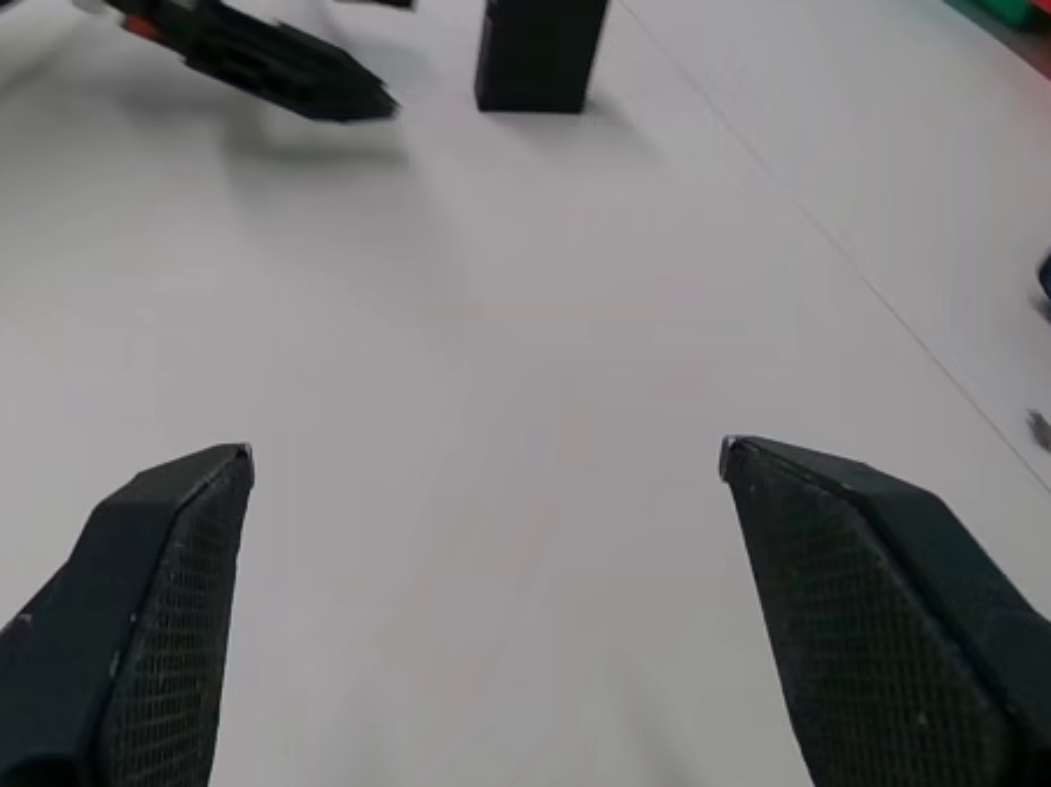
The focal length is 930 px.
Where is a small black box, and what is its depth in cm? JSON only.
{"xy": [545, 8], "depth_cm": 33.2}
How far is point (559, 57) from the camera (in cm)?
34.9
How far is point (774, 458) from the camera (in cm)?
9.3
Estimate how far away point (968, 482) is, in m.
0.262
